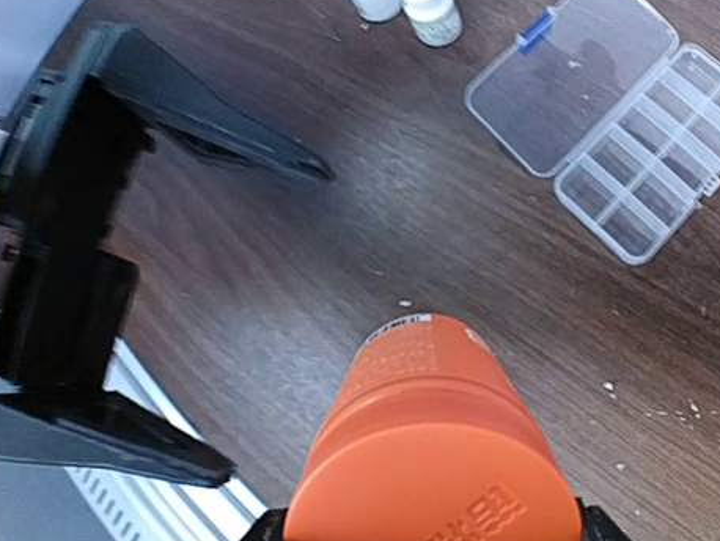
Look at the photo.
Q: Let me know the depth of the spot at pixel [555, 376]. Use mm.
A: ~265 mm
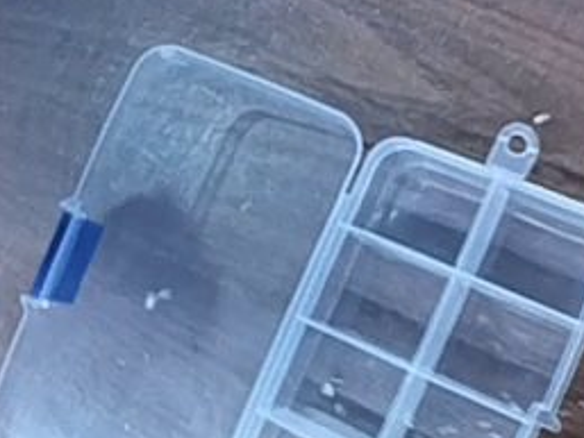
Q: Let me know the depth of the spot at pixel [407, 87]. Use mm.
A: ~209 mm
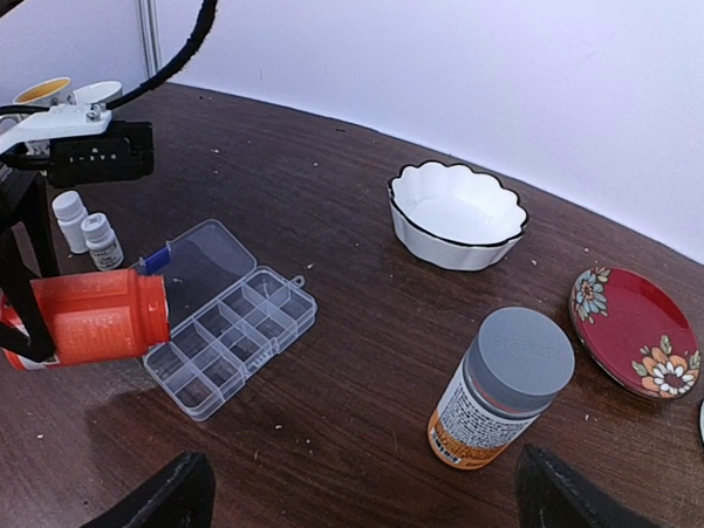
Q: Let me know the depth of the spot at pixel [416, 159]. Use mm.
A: ~514 mm
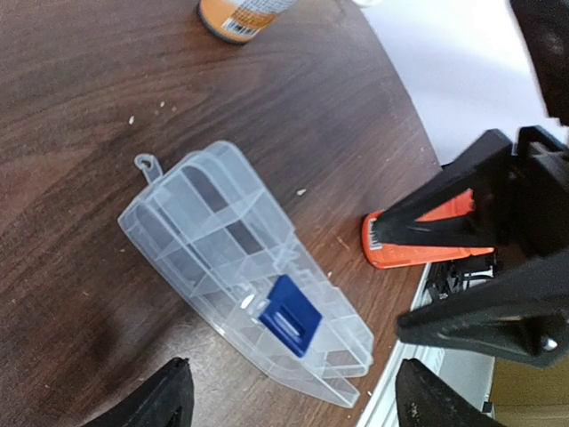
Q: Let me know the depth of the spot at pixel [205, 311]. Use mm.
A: ~138 mm
